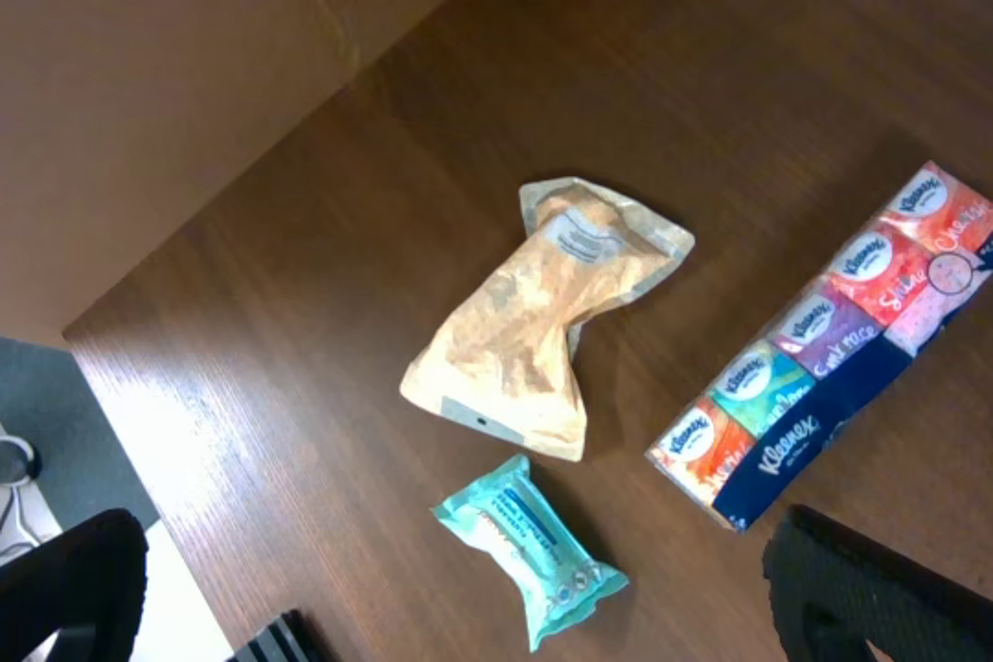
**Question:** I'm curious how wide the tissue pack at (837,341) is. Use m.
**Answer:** 0.072

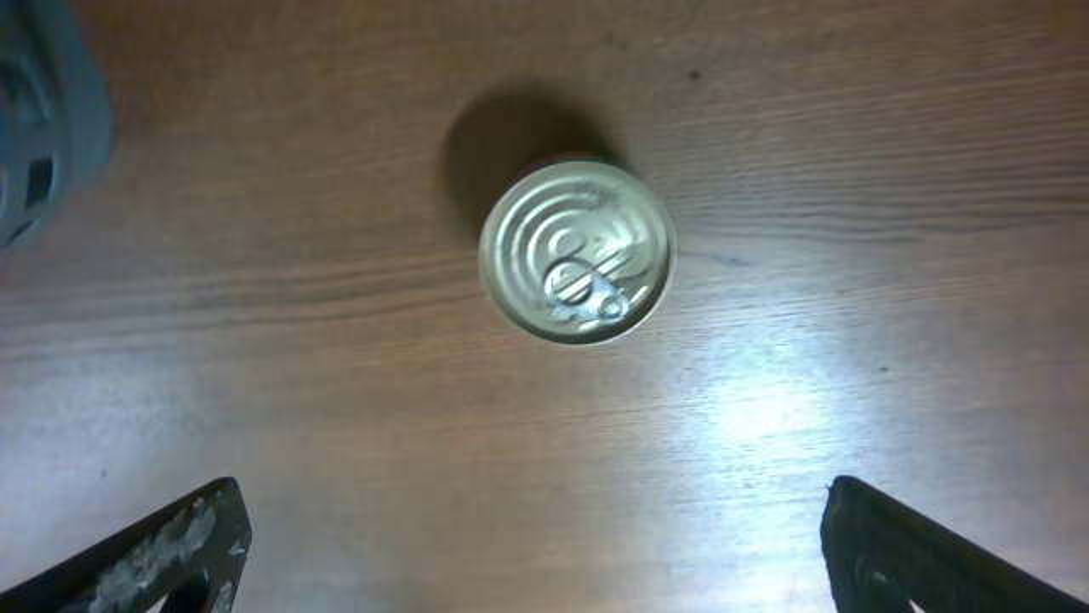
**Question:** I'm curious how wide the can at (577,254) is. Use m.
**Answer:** 0.074

